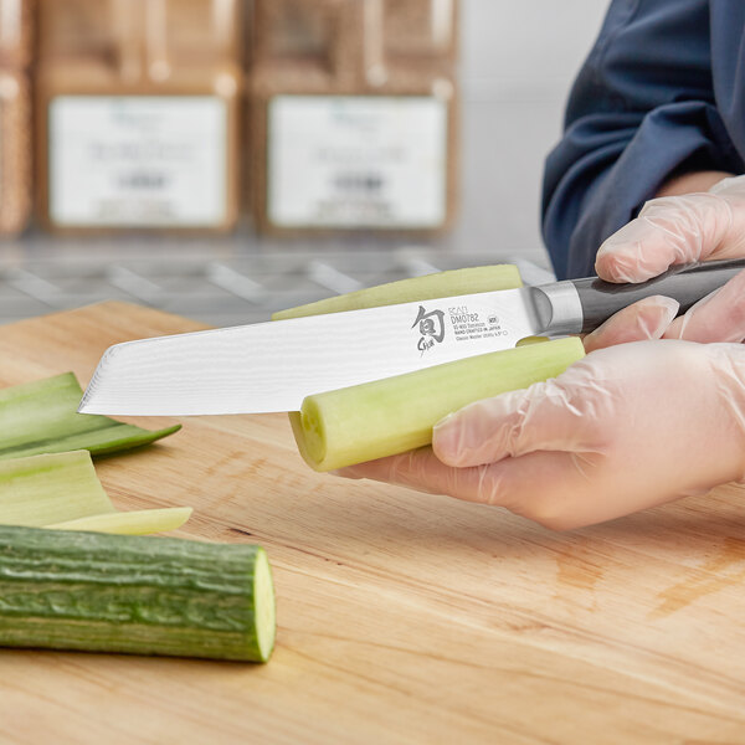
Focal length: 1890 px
The framed label at x=138, y=160 — depth (metres)? Number only.
1.051
Can you see whether the white label at x=356, y=162 or the cucumber piece being cut at x=416, y=404 is farther from the camera?
white label
Compute the depth of the green peel at x=414, y=289 in camera coordinates. Answer in metres. Number only.
0.723
depth from camera for the cucumber end
Answer in metres. Number only.
0.617
What's the camera's distance to the stainless steel blade at x=299, y=355 (metres)? Number only.
0.697
Tell me how far into the scene the surface at x=540, y=358 sits, measured from the camera. Answer in metres. Number only.
0.698
